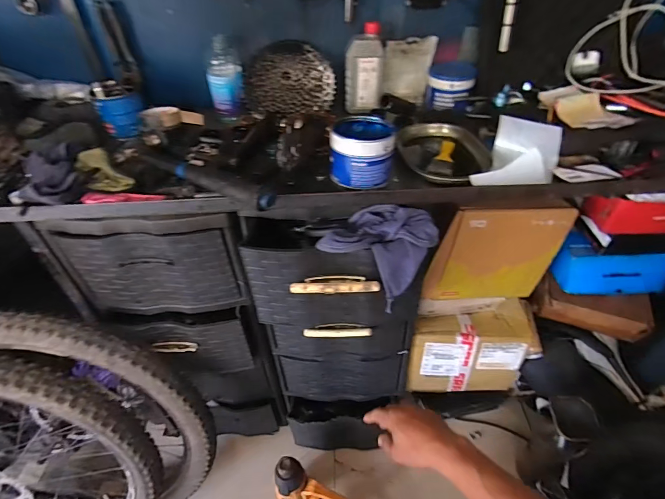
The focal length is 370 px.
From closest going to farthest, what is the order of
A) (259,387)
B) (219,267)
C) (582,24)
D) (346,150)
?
1. (346,150)
2. (219,267)
3. (582,24)
4. (259,387)

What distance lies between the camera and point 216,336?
0.756m

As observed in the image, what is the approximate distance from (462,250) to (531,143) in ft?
0.776

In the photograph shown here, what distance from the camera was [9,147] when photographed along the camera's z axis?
66.7 cm

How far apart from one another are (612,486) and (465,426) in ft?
1.240

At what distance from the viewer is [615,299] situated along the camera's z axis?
2.852 ft

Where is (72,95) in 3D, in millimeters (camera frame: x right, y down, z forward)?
(-581, -344, 825)

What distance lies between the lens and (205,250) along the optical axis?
656 millimetres

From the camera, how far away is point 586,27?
0.766 meters

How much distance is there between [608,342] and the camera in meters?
0.977

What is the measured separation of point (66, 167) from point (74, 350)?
1.084ft

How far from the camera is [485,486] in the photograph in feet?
1.423

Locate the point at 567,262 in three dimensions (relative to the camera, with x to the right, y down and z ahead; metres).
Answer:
(0.551, 0.030, 0.863)

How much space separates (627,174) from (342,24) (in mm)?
617

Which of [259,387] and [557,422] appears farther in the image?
[259,387]

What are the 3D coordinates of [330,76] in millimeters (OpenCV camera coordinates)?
(-4, -373, 796)

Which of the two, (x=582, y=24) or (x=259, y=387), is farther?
(x=259, y=387)

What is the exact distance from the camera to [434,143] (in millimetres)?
726

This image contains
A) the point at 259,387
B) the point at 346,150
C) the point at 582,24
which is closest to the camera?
the point at 346,150

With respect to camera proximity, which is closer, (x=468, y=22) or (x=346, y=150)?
(x=346, y=150)

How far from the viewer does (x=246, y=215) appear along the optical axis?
2.084ft

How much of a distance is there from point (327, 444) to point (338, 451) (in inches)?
1.52

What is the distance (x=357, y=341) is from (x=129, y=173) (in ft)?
1.850
